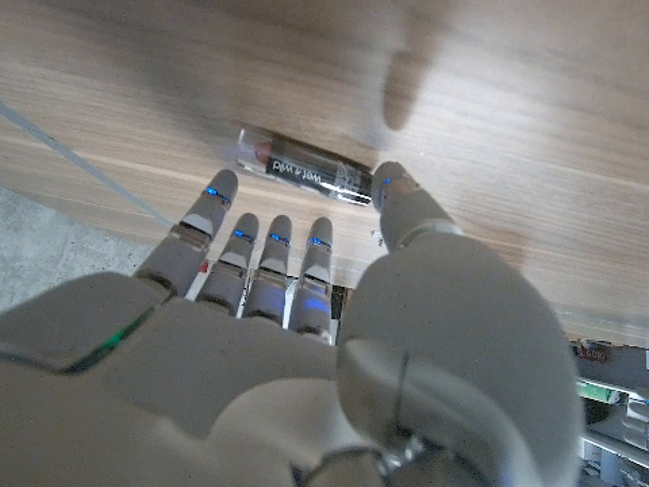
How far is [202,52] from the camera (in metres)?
0.12

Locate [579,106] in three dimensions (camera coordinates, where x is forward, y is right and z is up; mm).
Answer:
(107, 88, 44)

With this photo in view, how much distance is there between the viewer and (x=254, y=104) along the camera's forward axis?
138mm

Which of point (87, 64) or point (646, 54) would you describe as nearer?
point (646, 54)

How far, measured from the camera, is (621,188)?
148 mm

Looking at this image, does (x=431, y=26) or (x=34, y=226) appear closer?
(x=431, y=26)

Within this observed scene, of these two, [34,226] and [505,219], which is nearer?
[505,219]

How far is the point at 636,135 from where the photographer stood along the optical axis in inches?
4.54

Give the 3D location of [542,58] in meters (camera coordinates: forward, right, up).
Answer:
(0.093, 0.066, 0.051)

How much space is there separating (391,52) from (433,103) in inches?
1.10

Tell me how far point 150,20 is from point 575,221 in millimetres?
237

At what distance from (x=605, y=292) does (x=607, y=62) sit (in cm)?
34.0

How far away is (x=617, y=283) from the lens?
290 millimetres

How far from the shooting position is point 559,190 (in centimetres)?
15.9

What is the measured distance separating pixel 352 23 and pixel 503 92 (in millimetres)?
58

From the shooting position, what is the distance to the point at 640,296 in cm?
32.0

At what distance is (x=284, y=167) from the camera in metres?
0.15
